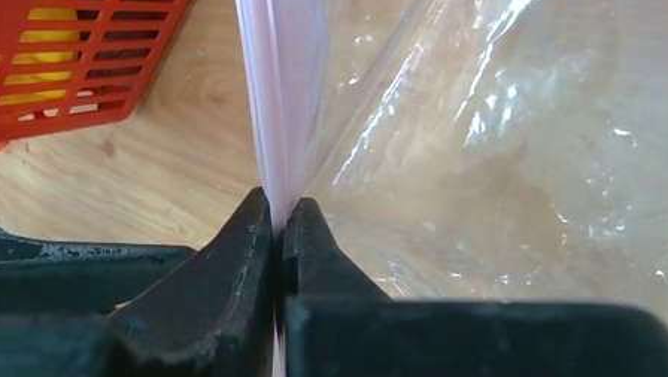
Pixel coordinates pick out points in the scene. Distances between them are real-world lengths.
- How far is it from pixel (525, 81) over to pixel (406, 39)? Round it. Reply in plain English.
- About 0.06 metres, straight-line.
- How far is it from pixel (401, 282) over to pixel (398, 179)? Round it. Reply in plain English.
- About 0.05 metres, straight-line.
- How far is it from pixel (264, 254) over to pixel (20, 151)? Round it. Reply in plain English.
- About 0.54 metres, straight-line.
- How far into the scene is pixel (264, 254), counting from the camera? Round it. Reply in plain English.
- It's about 0.11 metres away.
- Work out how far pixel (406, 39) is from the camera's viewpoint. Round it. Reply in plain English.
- Estimated at 0.31 metres.
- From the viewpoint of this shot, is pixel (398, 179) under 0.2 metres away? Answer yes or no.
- no
